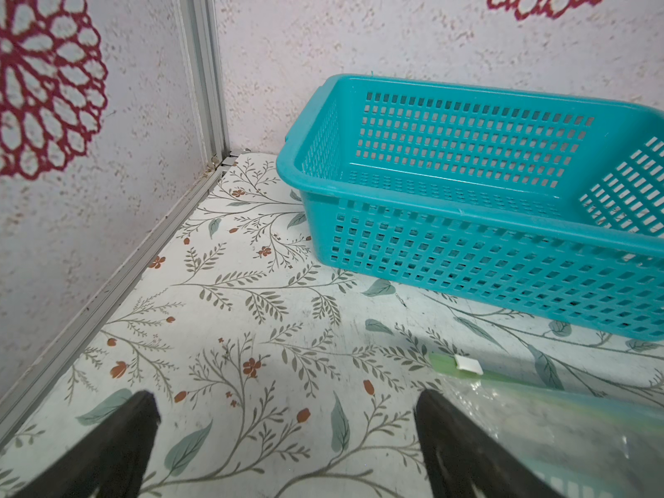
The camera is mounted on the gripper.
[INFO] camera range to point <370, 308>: 10 in
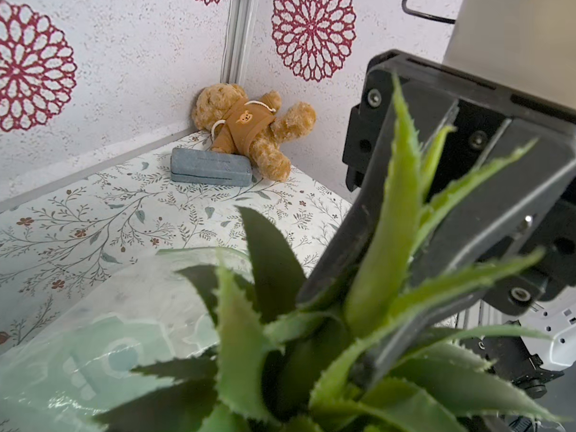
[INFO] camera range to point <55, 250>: 19 in
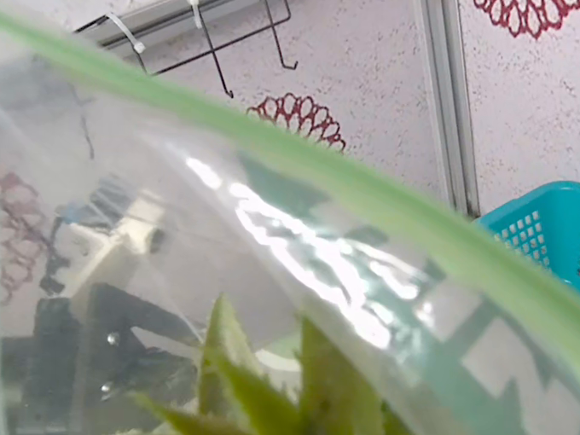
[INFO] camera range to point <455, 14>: 27 in
